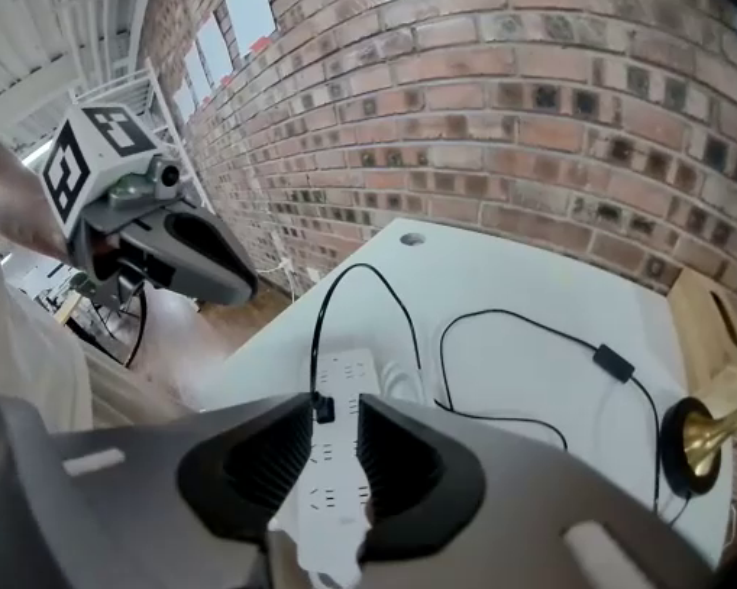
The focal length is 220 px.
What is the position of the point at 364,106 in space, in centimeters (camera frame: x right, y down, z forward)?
(0.3, -44.3, 41.9)

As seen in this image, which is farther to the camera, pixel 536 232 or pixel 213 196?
pixel 213 196

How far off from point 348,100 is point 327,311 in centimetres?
50.9

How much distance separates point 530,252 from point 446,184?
0.23 meters

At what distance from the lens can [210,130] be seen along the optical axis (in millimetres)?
808

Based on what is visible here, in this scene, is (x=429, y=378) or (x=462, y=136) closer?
(x=429, y=378)

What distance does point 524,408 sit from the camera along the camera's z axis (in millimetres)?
213

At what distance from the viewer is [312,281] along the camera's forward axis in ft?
3.83

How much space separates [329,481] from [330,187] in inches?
28.29

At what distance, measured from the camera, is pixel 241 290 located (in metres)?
0.14

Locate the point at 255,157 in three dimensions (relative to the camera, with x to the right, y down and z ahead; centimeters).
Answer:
(-46.9, -59.4, 76.0)

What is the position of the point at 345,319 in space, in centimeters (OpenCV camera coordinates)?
(-3.6, 3.9, 34.6)

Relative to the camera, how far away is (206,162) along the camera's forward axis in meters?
1.06

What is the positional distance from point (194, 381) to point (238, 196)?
1227mm

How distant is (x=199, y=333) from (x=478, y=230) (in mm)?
1898

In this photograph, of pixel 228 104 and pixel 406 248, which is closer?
pixel 406 248

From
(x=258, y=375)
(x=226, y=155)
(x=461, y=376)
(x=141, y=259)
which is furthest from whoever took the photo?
(x=226, y=155)

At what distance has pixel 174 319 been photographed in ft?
5.18

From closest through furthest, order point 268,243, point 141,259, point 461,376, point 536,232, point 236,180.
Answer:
point 141,259 < point 461,376 < point 536,232 < point 236,180 < point 268,243

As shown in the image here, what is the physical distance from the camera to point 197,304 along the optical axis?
160.5 centimetres

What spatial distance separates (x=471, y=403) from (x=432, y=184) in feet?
1.47

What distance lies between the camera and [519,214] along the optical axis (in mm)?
401

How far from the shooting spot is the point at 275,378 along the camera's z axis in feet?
0.91
